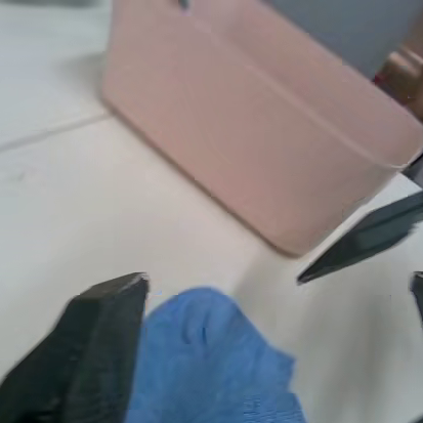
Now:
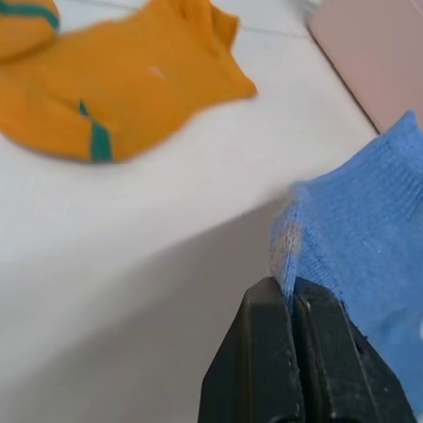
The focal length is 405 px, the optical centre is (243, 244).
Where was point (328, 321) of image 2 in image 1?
on the gripper
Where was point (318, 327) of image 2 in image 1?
on the gripper
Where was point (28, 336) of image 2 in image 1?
out of view
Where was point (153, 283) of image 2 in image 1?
out of view
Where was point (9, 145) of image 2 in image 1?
out of view
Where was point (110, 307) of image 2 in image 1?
out of view
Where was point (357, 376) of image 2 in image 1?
on the gripper
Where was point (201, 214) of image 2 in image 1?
out of view
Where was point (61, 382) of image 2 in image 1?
out of view
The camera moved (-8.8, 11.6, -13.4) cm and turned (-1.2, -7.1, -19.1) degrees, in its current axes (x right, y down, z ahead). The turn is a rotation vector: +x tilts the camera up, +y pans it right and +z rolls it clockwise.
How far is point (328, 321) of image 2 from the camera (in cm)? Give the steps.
Same point in image 1: it moves with the camera, so can't triangulate
Depth by eye ≈ 7.1 cm
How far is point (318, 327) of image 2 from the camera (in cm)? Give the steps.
Same point in image 1: it moves with the camera, so can't triangulate
Depth by eye ≈ 7.0 cm
